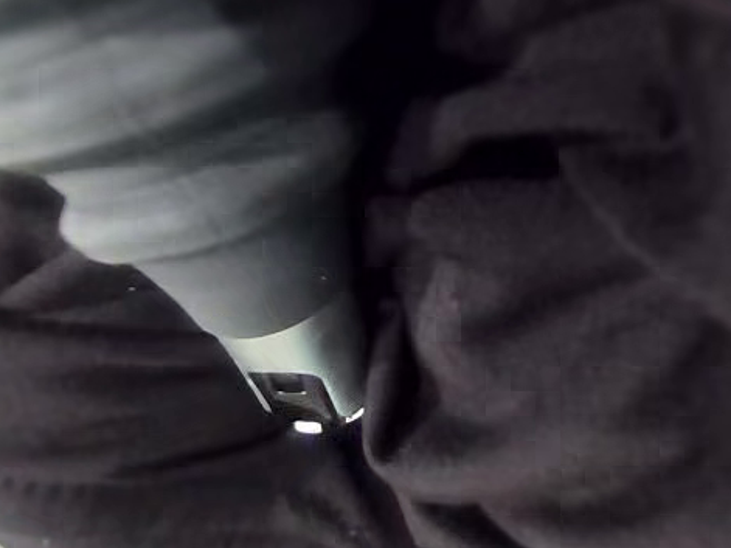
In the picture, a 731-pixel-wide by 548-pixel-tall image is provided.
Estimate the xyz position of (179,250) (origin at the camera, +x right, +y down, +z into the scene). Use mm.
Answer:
(-24, -3, 60)

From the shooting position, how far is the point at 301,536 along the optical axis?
4.17 inches

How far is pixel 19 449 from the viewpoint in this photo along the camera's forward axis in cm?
9.2

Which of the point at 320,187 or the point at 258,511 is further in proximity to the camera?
the point at 258,511

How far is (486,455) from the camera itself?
0.235 feet

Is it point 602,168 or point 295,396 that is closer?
point 602,168

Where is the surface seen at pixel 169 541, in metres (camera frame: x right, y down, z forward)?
(-0.042, 0.057, 0.102)

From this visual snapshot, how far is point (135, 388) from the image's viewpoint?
90 millimetres

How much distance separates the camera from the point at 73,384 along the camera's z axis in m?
0.085

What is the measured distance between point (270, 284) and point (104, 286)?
0.038 m

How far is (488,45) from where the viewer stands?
0.210ft

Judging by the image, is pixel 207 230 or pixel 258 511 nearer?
pixel 207 230

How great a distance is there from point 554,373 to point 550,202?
2.3 centimetres

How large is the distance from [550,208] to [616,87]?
0.053 ft

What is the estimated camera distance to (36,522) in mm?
96

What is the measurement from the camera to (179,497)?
102mm

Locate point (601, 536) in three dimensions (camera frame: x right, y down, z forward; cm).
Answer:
(3.3, 3.7, 6.8)

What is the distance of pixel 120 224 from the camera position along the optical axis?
58 millimetres

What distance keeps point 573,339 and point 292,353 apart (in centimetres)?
4.1

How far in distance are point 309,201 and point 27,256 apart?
61 mm

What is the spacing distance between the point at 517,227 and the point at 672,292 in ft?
0.068
